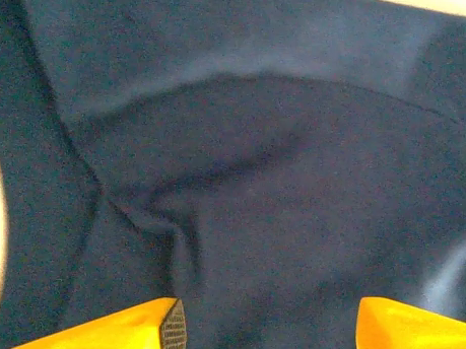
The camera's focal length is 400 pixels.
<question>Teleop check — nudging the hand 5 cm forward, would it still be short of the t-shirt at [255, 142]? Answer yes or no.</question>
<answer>yes</answer>
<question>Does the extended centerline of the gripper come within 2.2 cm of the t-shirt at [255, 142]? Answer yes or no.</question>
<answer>yes</answer>
